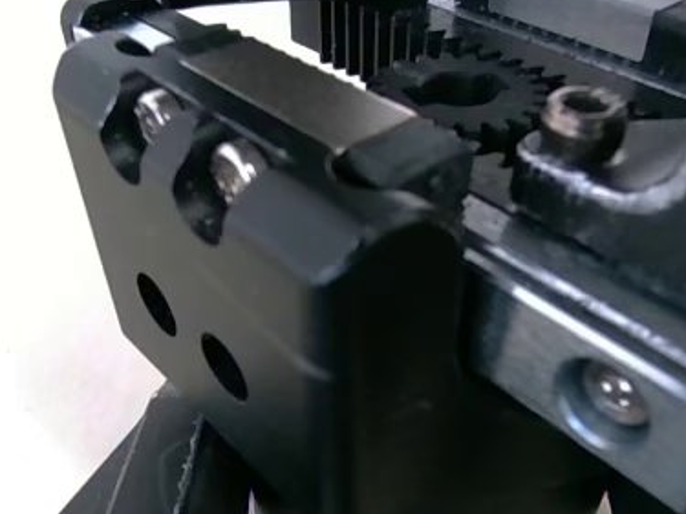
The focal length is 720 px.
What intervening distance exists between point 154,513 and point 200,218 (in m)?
0.025

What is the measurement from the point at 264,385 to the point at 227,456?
19 mm

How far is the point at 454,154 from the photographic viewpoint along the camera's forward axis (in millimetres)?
56

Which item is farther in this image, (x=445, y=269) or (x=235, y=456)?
(x=235, y=456)

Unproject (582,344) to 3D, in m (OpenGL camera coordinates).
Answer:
(0.017, -0.006, -0.050)

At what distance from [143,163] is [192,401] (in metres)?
0.023

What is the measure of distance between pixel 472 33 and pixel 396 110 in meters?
0.021

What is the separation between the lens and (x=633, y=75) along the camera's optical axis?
0.223 ft

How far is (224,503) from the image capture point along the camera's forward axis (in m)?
0.070

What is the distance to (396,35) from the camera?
0.081 m

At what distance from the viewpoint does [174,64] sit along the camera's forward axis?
0.067m

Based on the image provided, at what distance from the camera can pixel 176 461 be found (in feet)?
0.214

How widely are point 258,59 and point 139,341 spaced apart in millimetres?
29

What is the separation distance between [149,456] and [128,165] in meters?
0.027

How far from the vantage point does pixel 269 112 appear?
6.1cm

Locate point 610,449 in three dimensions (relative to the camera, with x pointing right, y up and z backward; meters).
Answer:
(0.019, -0.014, -0.051)

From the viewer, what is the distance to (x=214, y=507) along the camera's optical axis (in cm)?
6.8

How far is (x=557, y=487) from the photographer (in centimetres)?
7.1

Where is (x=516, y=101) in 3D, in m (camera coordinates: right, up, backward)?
(0.015, 0.014, -0.065)
